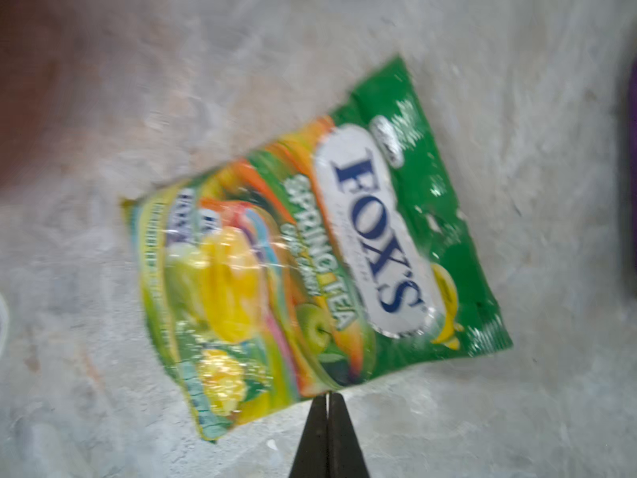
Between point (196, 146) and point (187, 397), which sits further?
point (196, 146)

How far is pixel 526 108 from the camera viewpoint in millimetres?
144

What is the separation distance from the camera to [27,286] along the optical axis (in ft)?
0.620

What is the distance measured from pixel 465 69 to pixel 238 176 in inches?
5.40

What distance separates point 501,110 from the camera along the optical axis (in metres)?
0.146

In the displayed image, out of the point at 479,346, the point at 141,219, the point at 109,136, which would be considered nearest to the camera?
the point at 479,346

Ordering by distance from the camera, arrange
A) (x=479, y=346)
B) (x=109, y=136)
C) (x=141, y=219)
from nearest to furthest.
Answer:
(x=479, y=346)
(x=141, y=219)
(x=109, y=136)

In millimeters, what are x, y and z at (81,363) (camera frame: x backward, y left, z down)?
(-179, 156, 76)

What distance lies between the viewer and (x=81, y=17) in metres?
0.194

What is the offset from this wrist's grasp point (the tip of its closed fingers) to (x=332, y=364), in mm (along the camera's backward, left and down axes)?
(-39, -3, 3)

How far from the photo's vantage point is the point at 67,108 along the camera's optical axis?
19.2 centimetres

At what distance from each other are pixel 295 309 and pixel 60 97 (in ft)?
0.695

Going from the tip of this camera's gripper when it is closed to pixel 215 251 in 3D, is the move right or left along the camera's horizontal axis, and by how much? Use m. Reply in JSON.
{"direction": "left", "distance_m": 0.057}

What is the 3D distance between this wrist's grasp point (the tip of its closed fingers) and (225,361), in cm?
6.7

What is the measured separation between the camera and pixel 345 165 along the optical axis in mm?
132

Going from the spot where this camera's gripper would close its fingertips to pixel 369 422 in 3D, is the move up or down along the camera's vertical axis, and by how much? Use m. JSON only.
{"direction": "down", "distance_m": 0.043}

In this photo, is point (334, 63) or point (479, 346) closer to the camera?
point (479, 346)

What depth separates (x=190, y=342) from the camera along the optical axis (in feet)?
0.457

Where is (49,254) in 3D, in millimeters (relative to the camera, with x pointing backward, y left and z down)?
(-188, 181, 10)

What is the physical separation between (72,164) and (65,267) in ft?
0.212

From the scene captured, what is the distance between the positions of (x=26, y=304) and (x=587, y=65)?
36.8 centimetres

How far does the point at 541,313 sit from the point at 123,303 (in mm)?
249

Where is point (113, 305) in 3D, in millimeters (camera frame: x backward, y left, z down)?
(-178, 133, 40)

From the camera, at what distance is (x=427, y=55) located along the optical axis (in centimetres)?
15.5

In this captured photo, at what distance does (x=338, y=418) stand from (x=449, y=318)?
78 mm

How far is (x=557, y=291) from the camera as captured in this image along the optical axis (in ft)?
0.448

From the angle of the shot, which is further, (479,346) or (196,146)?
(196,146)
